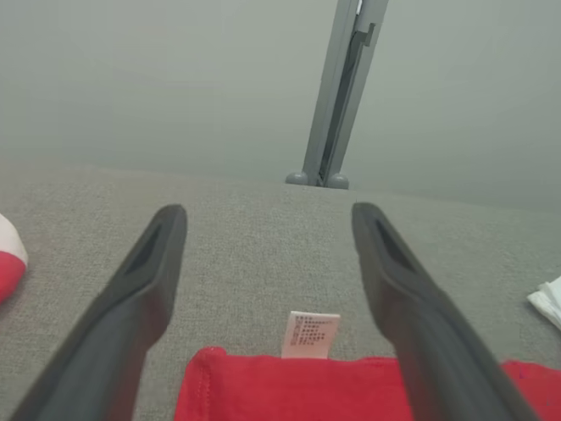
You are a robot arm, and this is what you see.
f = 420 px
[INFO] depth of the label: 226 mm.
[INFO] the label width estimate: 27 mm.
